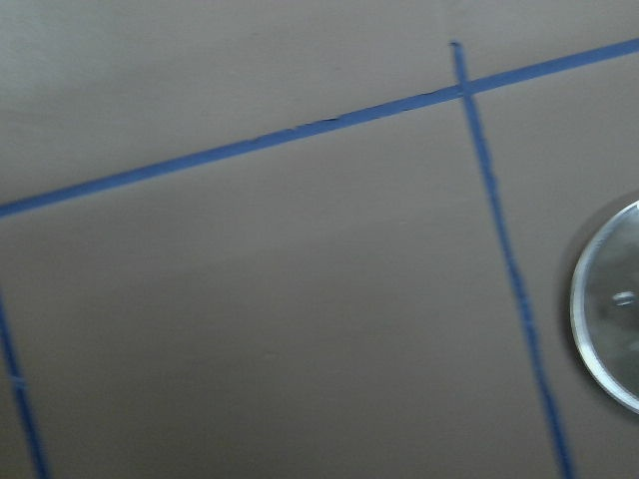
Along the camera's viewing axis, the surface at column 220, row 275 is 0.362 m out.
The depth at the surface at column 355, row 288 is 0.355 m.
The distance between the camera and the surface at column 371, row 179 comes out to 0.354 m.
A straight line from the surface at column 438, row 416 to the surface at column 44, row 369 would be 0.313 m long.
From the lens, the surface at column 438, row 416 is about 0.351 m away.
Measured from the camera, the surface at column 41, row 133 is 0.370 m away.
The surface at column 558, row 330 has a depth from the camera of 0.345 m.
